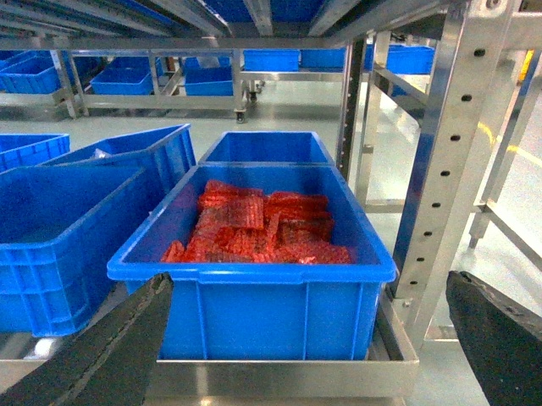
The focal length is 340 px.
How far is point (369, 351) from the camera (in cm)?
53.0
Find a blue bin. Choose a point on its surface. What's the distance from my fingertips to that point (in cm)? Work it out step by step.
Where the fingertips would meet: at (307, 287), depth ≈ 10.1 cm
Blue bin: at (234, 310), depth ≈ 42.7 cm
Ahead = object depth − fingertip depth = 42.7 − 10.1 = 32.6 cm
Right of the fingertips ≈ -6.3 cm
Down from the fingertips ≈ 10.4 cm
Straight-line distance = √(ahead² + right² + down²) = √(32.6² + (-6.3)² + 10.4²) = 34.8 cm
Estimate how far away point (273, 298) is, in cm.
41.8
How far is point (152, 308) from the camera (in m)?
0.084
